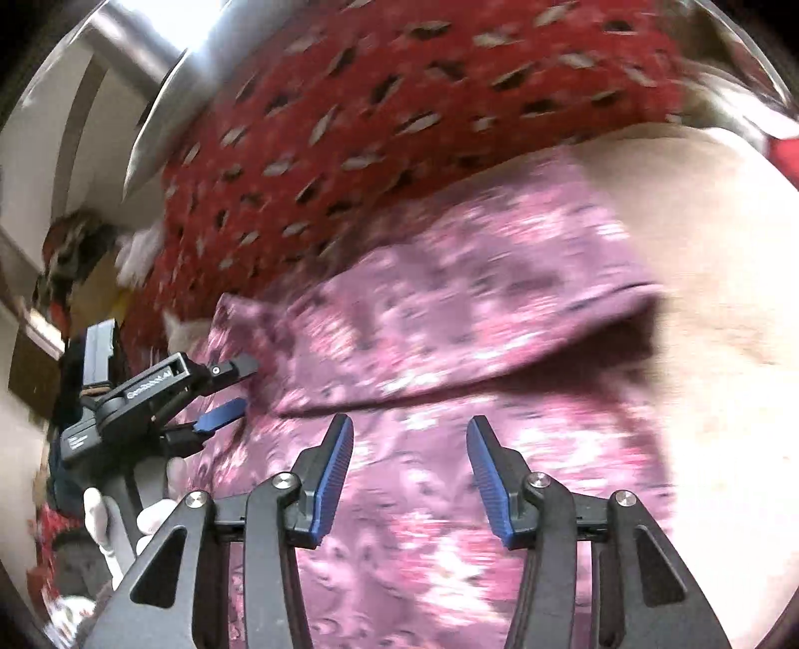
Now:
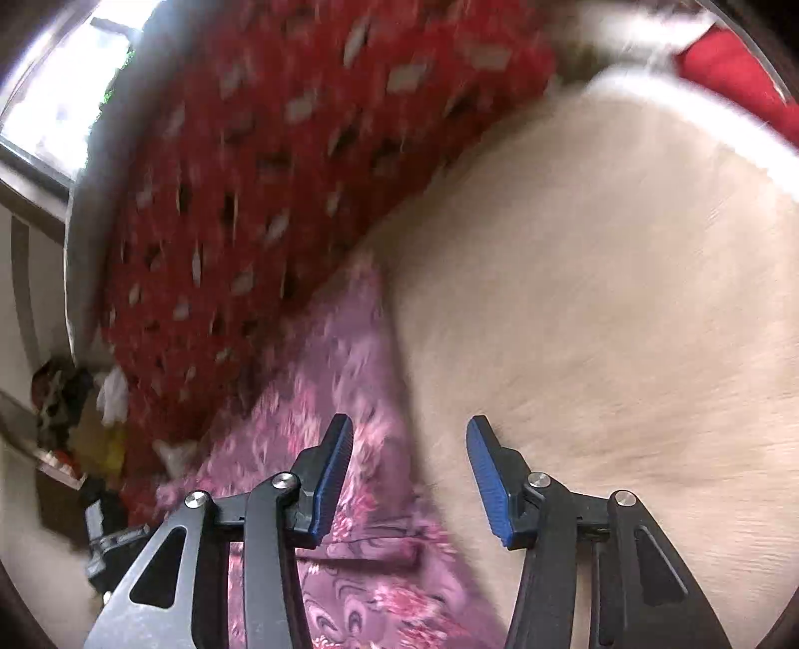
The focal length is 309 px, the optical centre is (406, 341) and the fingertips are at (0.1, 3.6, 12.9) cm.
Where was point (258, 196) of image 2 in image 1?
[418, 88]
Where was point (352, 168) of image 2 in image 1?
[507, 105]
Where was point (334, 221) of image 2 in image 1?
[475, 140]
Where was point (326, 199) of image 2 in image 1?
[477, 119]
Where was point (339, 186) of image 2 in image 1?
[491, 114]
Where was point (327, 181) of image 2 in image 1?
[484, 106]
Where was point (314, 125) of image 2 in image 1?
[495, 58]
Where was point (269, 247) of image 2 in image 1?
[405, 136]
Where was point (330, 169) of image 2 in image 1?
[490, 97]
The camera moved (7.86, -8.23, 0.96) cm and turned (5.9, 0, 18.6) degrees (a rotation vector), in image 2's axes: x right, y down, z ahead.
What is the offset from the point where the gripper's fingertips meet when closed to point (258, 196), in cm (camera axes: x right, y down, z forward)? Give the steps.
Same point in image 1: (418, 88)
Lens distortion: too large to triangulate
Depth by eye ~ 25.3 cm
Right of the camera ~ -14.5 cm
Down from the camera ~ -14.2 cm
Offset = (right, down, depth) - fingertips = (-14.5, -14.2, 25.3) - (0.1, 3.6, 12.9) = (-14.6, -17.8, 12.4) cm
If I closed now, would that point be between the fingertips? no
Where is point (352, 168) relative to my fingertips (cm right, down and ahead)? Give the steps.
Same point in image 1: (507, 105)
Lens distortion: too large to triangulate
Depth by eye ~ 25.4 cm
Right of the camera ~ -5.0 cm
Down from the camera ~ -16.2 cm
Offset = (right, down, depth) - fingertips = (-5.0, -16.2, 25.4) - (0.1, 3.6, 12.9) = (-5.1, -19.8, 12.5) cm
If I closed now, would that point be between the fingertips? no
